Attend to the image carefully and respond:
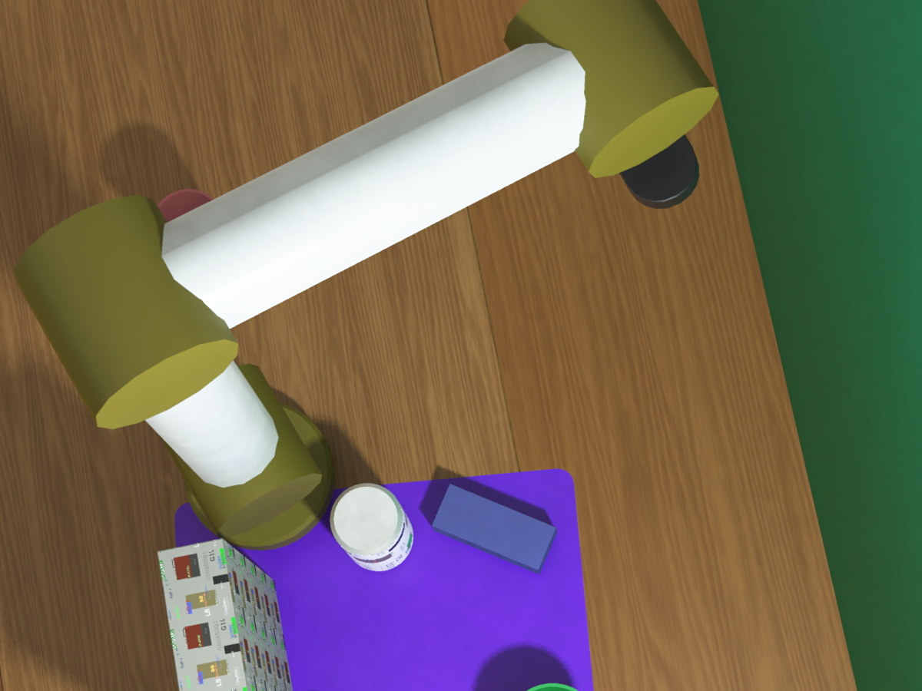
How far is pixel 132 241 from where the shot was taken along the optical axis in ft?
4.55

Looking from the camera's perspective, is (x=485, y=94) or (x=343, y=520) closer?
(x=485, y=94)

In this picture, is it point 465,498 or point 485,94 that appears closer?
point 485,94

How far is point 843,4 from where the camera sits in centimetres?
185.5

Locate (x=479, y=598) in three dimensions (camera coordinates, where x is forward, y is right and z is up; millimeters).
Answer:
(2003, 17, -240)

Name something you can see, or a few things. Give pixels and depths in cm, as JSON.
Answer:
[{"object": "can", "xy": [372, 527], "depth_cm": 190.2}]

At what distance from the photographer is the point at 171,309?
137.5cm

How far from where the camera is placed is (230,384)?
5.272ft

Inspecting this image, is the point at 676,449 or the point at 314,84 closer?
the point at 314,84

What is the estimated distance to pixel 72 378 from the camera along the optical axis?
1.40 meters

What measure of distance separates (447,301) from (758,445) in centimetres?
78.1

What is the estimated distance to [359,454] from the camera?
2.04 metres

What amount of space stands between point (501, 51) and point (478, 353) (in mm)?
908

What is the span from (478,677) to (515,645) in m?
0.05

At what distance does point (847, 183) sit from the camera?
2.01 meters

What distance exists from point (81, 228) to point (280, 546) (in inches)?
27.22

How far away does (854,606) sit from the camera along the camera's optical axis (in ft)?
8.28

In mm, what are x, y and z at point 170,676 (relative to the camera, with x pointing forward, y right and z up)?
(2005, -276, -314)
